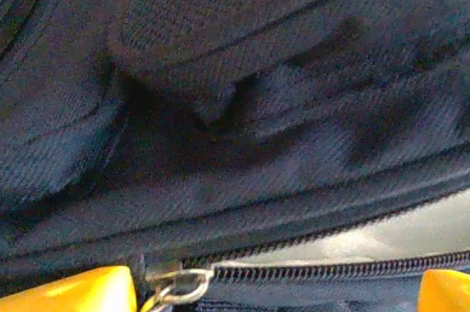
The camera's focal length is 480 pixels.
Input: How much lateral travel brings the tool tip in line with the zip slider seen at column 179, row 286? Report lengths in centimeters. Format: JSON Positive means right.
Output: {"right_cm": -2.1}
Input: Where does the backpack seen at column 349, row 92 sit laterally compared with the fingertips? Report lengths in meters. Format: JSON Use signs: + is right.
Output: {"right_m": 0.016}
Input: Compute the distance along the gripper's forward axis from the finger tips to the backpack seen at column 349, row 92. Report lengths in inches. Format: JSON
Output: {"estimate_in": 1.0}
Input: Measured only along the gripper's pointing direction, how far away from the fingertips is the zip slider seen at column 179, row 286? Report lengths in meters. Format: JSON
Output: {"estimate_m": 0.008}
